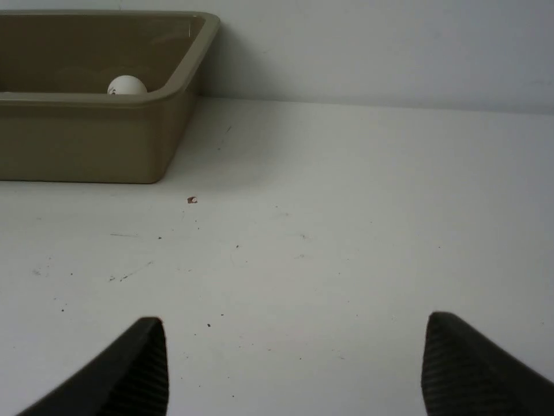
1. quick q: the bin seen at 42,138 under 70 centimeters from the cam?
Yes.
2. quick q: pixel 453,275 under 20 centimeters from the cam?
No.
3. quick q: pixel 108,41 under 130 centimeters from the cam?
Yes.
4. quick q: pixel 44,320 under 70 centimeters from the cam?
Yes.
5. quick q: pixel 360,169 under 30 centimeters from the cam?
No.
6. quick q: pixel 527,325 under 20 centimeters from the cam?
No.
